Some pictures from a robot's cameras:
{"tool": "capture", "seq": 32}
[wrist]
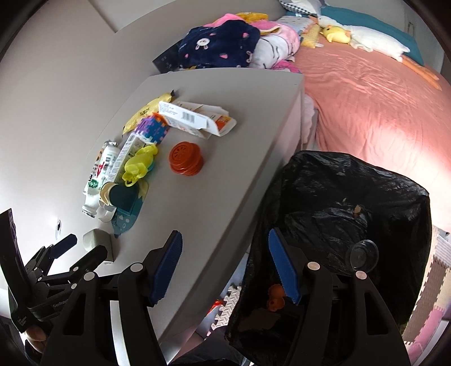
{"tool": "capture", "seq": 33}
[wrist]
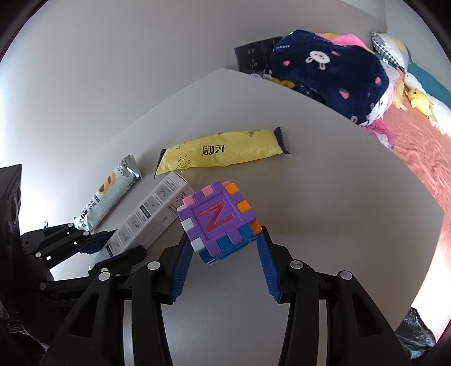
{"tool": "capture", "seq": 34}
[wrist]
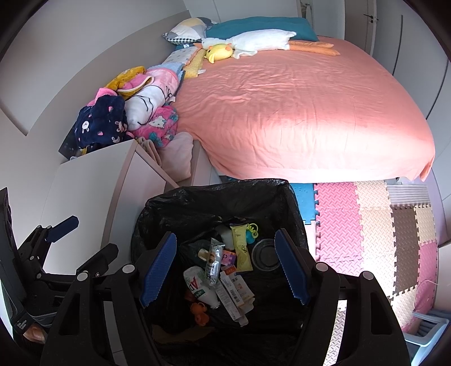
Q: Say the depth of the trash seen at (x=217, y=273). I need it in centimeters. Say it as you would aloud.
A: Forty-one centimetres.
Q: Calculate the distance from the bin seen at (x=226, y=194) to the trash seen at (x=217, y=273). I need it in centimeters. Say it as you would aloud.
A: Twenty-two centimetres.
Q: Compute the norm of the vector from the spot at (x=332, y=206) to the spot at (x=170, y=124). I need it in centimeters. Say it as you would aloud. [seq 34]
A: Ninety-five centimetres.
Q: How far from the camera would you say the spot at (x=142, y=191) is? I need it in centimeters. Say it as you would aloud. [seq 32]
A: Twenty-five centimetres.
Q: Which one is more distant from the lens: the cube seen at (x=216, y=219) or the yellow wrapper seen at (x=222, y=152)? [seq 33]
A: The yellow wrapper.
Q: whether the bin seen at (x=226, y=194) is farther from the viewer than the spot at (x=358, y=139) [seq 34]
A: No.
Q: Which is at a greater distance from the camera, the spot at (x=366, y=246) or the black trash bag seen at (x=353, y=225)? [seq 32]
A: The black trash bag seen at (x=353, y=225).
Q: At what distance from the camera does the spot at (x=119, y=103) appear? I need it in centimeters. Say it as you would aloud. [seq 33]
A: Twenty-five centimetres.
